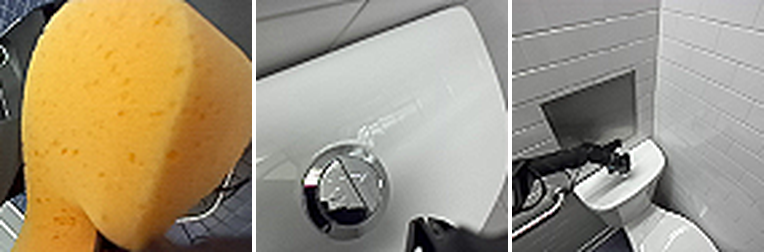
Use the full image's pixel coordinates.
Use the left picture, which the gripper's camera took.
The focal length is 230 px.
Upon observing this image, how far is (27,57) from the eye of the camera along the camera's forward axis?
56.7 cm

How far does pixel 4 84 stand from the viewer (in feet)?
2.036

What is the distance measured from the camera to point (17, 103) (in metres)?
0.616

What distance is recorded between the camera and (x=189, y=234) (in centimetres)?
82.5

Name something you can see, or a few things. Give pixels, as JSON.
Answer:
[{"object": "sponge", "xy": [138, 121]}]

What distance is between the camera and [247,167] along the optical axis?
73.3 centimetres

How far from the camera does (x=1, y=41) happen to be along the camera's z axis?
0.590 metres

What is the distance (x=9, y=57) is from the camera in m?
0.591

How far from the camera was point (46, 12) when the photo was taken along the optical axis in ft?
1.782
